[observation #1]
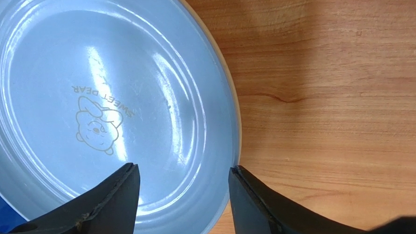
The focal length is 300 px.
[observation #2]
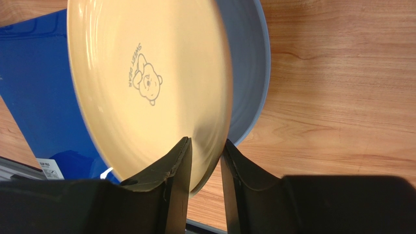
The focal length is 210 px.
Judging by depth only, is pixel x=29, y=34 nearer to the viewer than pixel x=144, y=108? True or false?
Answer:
False
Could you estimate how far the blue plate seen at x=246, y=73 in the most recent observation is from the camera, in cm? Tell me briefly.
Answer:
Estimated at 18.3 centimeters.
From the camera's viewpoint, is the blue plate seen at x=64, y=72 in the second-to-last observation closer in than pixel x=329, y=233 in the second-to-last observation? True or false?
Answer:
False
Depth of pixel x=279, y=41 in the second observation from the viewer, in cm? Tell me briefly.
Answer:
Approximately 17.3 centimeters.
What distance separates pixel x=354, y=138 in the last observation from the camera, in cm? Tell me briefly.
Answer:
Roughly 18.2 centimeters from the viewpoint.
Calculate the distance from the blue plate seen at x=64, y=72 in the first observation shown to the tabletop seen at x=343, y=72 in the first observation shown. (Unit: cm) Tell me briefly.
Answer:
Best guess: 16.7 centimeters.
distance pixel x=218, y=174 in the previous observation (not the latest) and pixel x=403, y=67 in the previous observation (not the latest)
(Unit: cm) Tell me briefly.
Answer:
Roughly 10.9 centimeters in a straight line.
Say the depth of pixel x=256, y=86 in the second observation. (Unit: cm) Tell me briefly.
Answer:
Around 18.7 centimeters.
